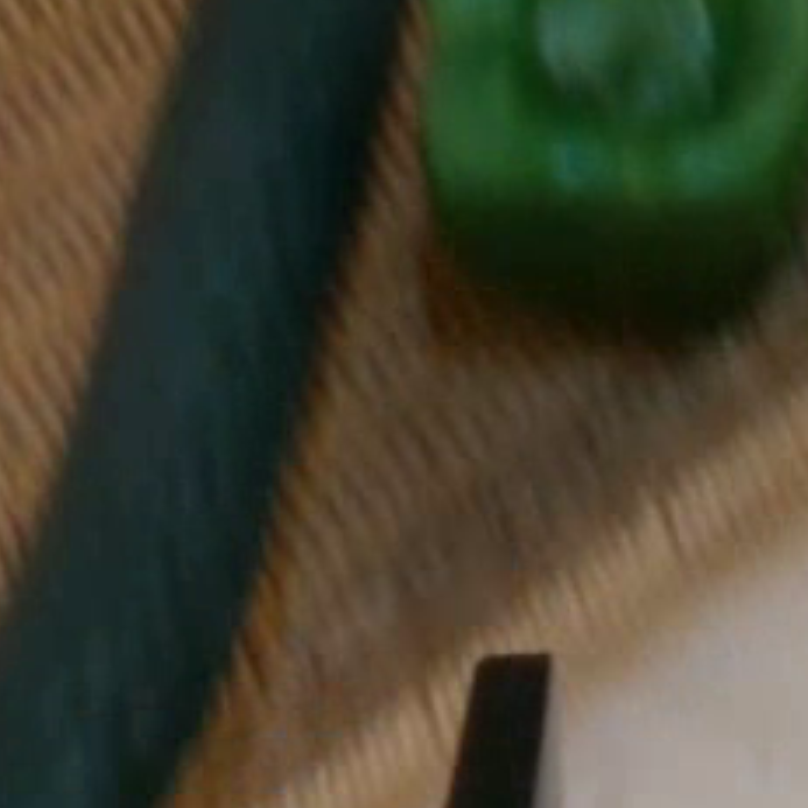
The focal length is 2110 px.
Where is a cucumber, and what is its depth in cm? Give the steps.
Location: (99, 676)
Opposite edges: (76, 421), (274, 490)
Apparent size = √((274 − 76)² + (490 − 421)²) = 210 px
Real size ≈ 3.3 cm
Distance from the camera = focal length × real size / apparent size = 2110 × 3.3 / 210 = 33.2 cm
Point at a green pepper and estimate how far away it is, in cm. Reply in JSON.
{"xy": [627, 68], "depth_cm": 33.0}
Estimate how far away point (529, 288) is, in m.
0.36
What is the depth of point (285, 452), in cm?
34.8
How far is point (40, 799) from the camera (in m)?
0.31
